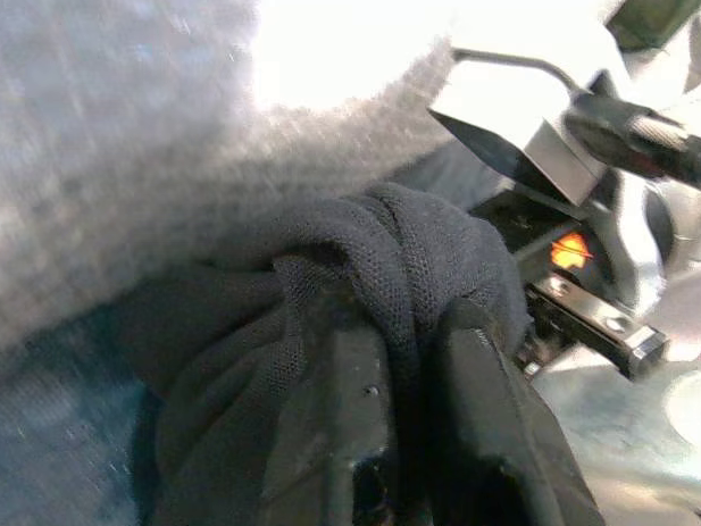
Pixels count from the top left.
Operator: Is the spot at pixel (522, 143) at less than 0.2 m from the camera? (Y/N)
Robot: Y.
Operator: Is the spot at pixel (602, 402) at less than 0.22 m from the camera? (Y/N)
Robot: N.
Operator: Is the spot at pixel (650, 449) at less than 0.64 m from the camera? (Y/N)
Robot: Y.
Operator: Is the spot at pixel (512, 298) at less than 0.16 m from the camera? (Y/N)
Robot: Y.
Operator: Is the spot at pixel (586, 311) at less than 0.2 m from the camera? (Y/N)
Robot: Y.
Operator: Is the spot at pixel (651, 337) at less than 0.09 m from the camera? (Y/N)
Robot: N.
